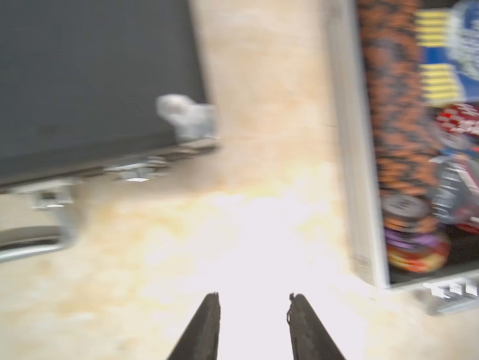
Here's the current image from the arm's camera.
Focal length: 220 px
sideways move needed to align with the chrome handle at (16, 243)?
Left by 146 mm
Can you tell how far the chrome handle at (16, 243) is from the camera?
Around 141 mm
